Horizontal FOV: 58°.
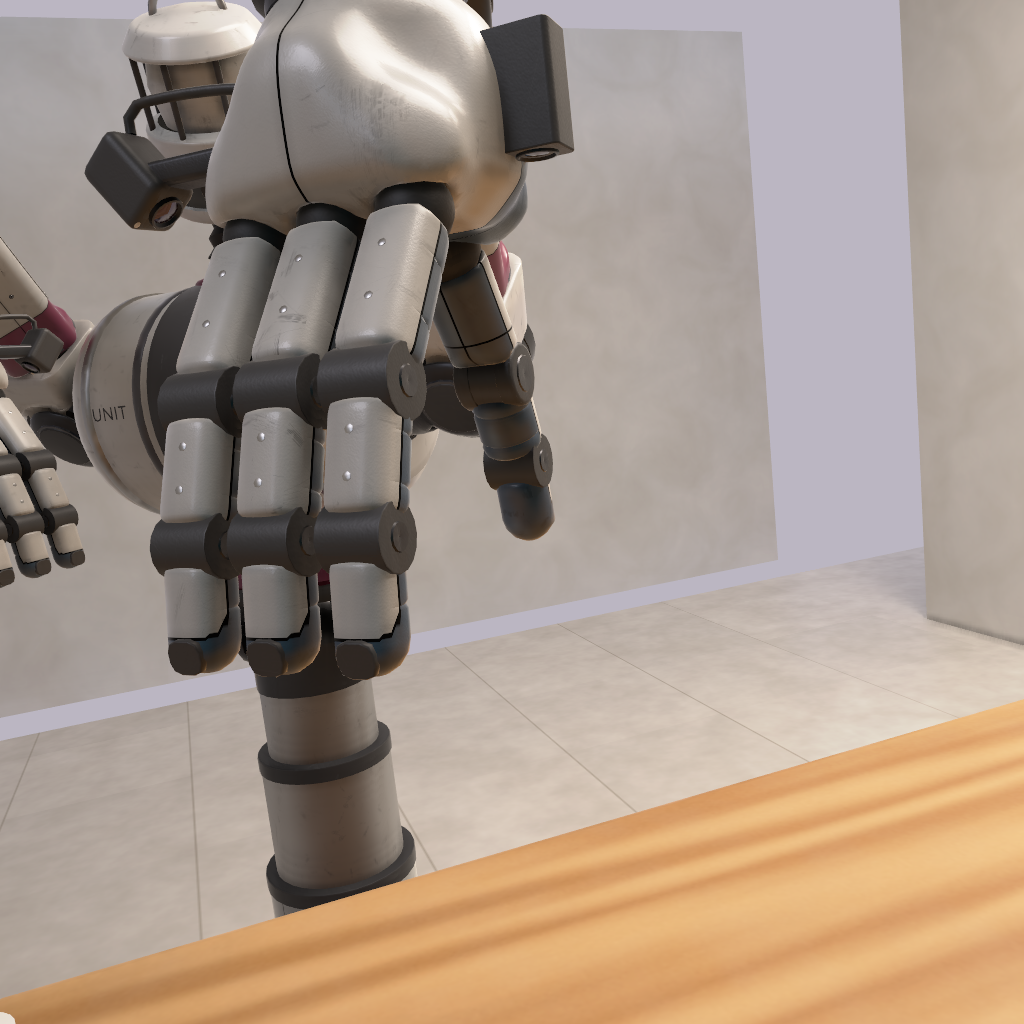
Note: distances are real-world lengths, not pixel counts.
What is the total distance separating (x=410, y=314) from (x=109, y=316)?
31.95 inches

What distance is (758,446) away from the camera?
543.0cm

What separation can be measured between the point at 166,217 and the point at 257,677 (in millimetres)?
743

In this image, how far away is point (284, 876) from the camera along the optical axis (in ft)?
3.214

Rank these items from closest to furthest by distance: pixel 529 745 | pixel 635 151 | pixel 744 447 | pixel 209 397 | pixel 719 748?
pixel 209 397
pixel 719 748
pixel 529 745
pixel 635 151
pixel 744 447

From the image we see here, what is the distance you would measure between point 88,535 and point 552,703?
2283 millimetres

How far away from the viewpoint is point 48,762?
11.687ft

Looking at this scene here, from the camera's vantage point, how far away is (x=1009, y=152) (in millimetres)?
3375

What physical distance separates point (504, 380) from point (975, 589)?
4038 millimetres

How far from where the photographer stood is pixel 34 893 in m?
2.575

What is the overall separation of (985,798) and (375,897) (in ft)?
1.357

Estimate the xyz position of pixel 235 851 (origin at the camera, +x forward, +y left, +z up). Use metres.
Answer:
(2.687, 0.804, -0.988)

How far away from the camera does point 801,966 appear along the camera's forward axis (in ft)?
1.573

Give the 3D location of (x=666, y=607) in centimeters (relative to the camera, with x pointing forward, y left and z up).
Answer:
(478.3, -80.0, -49.4)

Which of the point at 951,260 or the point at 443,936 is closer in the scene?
the point at 443,936

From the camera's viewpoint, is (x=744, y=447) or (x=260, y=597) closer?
(x=260, y=597)

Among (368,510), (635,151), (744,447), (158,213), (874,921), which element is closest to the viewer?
(368,510)

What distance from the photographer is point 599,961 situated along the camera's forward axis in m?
0.502

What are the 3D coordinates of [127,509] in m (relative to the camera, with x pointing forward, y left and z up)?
(4.277, 1.780, 0.012)

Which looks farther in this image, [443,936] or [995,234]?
[995,234]

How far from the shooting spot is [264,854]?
8.696 feet

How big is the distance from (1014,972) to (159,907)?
7.989 feet

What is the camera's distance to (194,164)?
27.0cm
